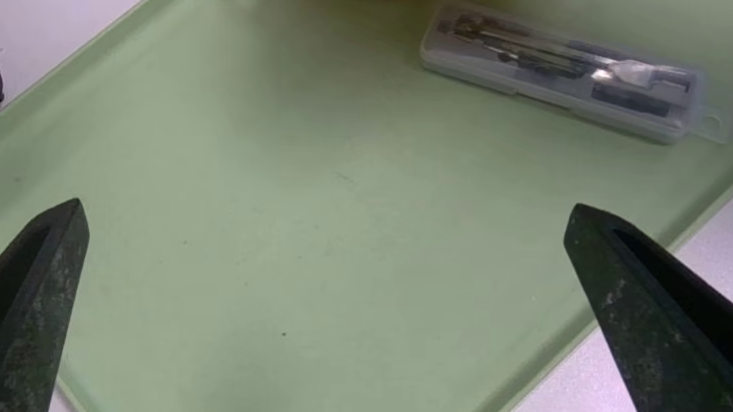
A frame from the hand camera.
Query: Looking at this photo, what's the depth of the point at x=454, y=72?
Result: 32.3 centimetres
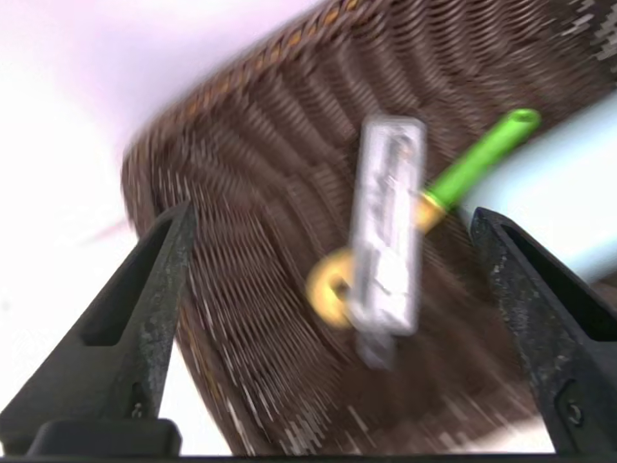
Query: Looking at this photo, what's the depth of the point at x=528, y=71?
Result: 26.2 centimetres
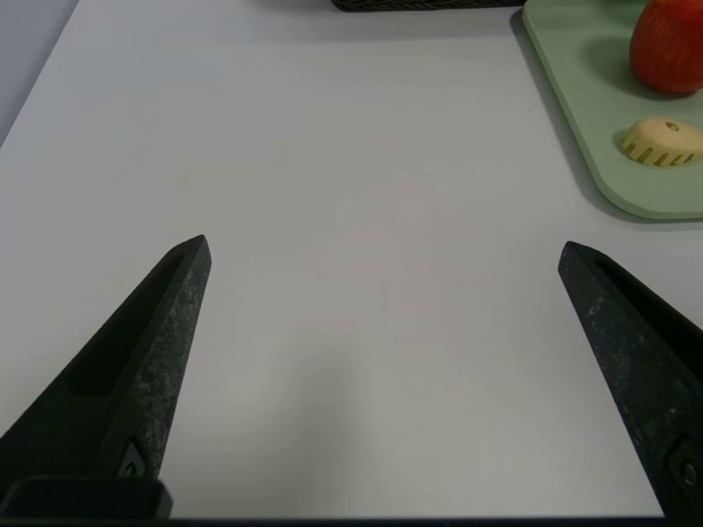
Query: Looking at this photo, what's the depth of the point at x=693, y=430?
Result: 7.6 centimetres
